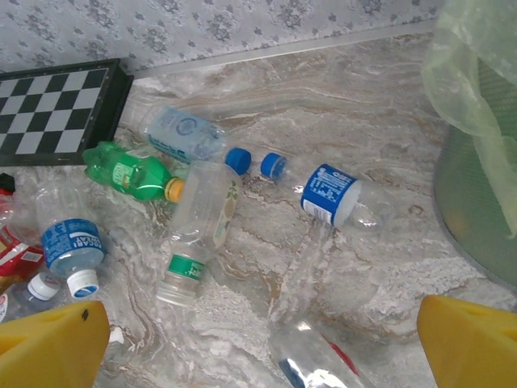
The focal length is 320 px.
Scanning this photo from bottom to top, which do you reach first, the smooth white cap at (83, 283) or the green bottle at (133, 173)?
the smooth white cap

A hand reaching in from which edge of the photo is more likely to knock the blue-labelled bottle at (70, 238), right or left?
left

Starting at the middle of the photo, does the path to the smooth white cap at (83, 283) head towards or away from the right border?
away from

